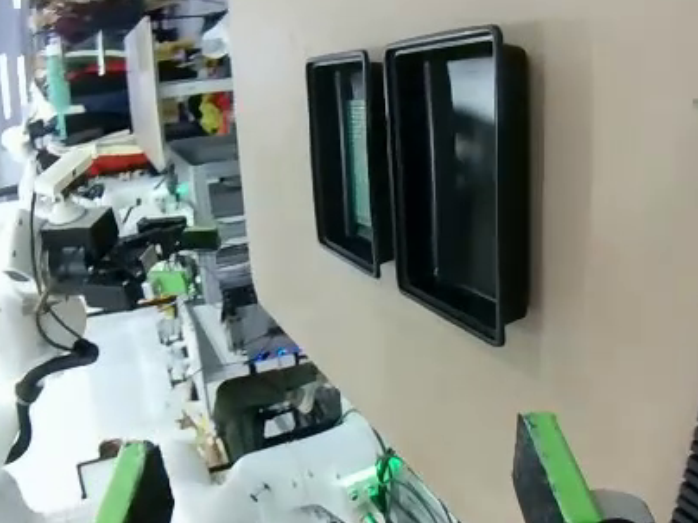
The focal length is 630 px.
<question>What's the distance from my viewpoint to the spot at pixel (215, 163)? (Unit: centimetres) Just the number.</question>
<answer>251.6</answer>
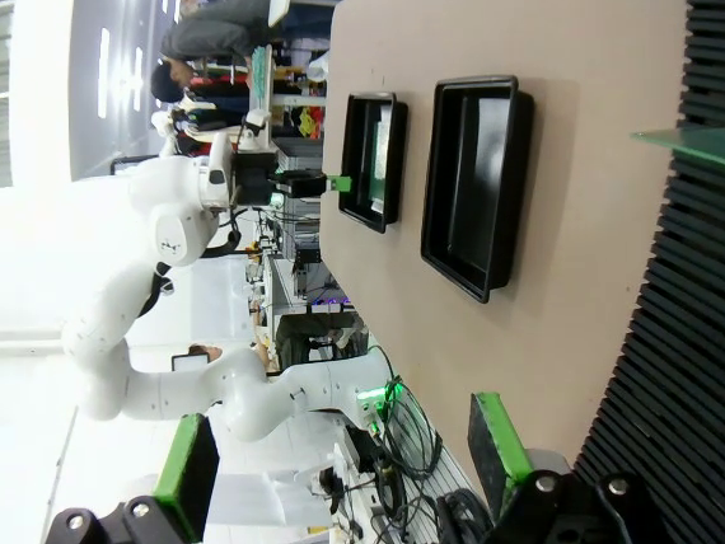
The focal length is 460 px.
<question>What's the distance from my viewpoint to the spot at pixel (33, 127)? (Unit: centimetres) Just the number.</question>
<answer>323.4</answer>
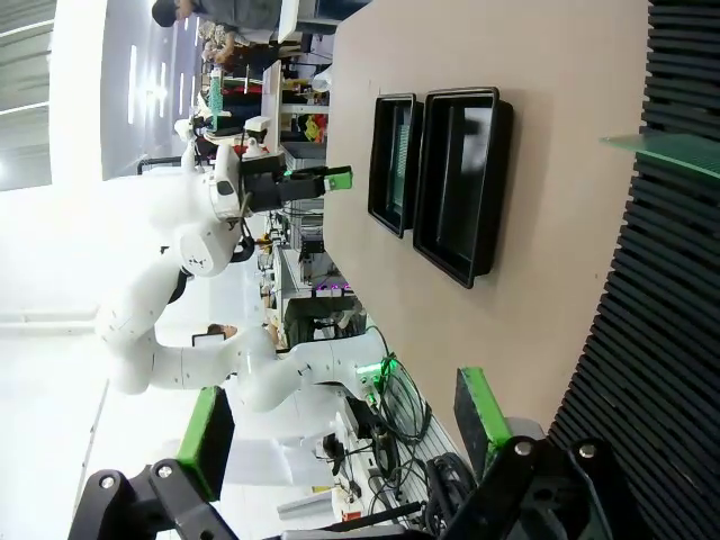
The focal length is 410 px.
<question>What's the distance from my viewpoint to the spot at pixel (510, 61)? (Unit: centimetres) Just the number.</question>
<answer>33.0</answer>
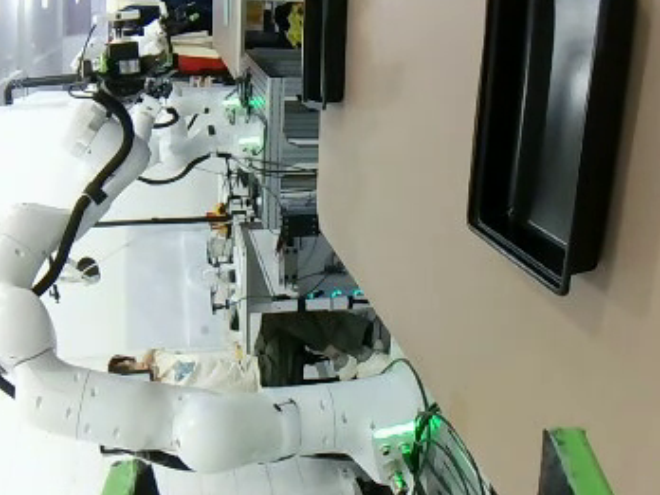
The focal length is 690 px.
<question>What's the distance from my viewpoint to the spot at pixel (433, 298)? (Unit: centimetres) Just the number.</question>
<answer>64.7</answer>
